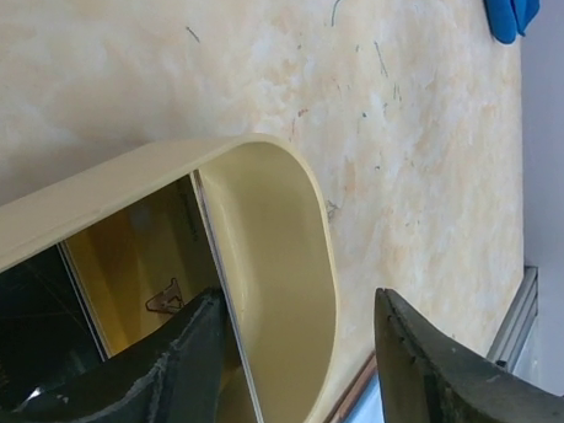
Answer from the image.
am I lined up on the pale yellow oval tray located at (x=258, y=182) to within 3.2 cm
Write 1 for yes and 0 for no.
1
